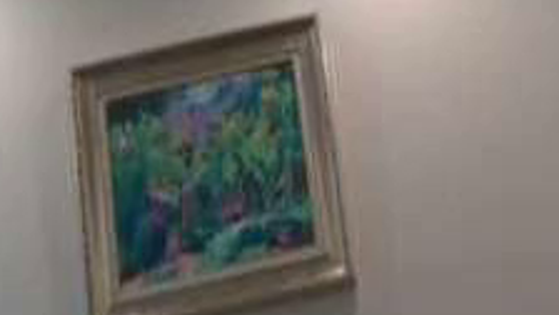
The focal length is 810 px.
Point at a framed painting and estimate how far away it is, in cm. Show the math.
Pixel: (213, 176)
Edge pixels: (80, 199), (337, 159)
Span in the image = √((337 - 80)² + (199 - 159)²) = 260 px
True span ≈ 77.8 cm
Distance = focal length · true span / span in the image = 810 · 77.8 / 260 = 242.4 cm
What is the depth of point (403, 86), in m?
2.504
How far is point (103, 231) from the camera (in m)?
2.426
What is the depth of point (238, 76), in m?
2.499
